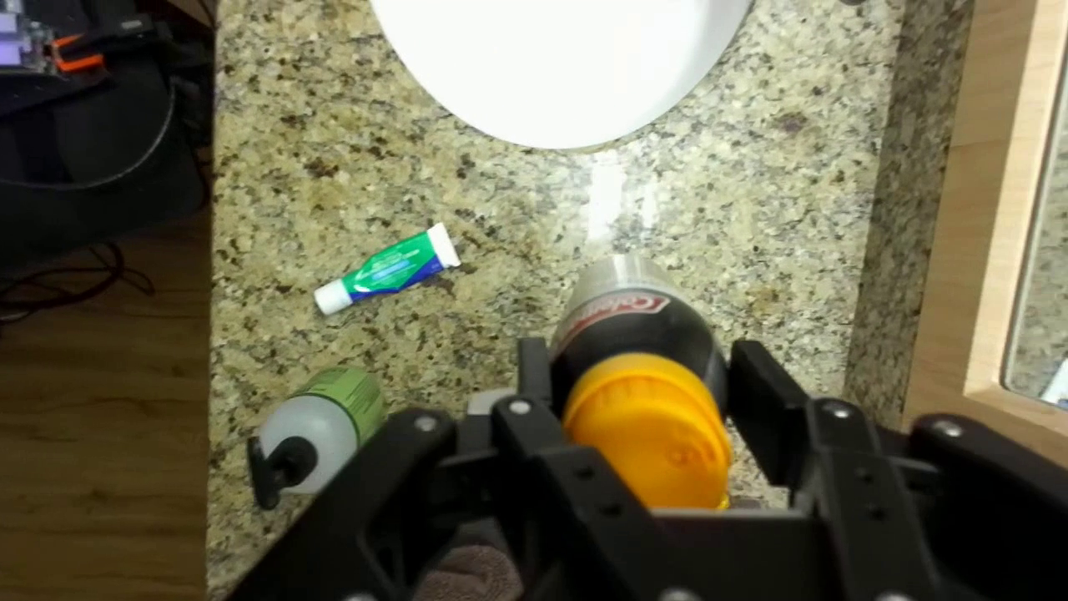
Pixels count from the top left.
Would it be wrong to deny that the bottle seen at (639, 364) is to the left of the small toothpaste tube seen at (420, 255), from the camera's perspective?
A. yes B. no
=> B. no
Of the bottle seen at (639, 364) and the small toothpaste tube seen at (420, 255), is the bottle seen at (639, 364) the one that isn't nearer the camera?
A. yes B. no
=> B. no
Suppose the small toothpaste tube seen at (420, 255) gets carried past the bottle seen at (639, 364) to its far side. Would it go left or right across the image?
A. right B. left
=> A. right
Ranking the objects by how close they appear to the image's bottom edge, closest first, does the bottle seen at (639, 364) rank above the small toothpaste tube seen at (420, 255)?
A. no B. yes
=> B. yes
